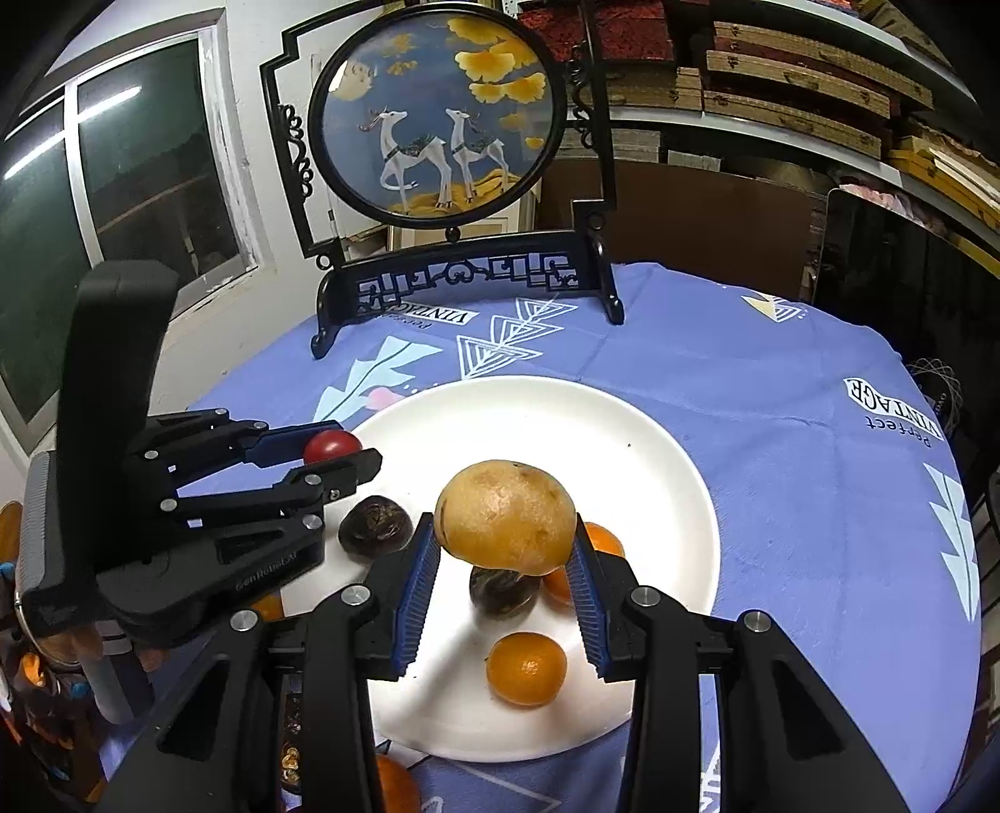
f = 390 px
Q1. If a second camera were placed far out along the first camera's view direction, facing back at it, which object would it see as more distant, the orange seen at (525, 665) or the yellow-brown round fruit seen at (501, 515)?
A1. the yellow-brown round fruit

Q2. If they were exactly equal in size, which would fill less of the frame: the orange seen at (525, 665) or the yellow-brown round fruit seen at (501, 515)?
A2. the orange

